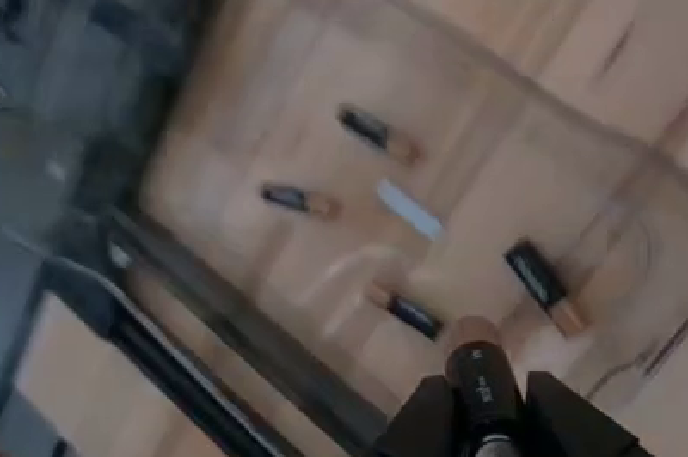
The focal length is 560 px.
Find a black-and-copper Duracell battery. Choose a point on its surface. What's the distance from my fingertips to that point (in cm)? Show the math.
Where the fingertips would meet: pixel (470, 404), depth ≈ 11.0 cm
Black-and-copper Duracell battery: pixel (477, 363), depth ≈ 10.1 cm
Forward = object depth − fingertip depth = 10.1 − 11.0 = -0.9 cm
Right of the fingertips ≈ 0.1 cm
Down from the fingertips ≈ -0.9 cm
Distance = √(forward² + right² + down²) = √((-0.9)² + 0.1² + (-0.9)²) = 1.3 cm
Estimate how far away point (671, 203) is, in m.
0.234
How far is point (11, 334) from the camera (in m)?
1.675
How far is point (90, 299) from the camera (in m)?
0.340
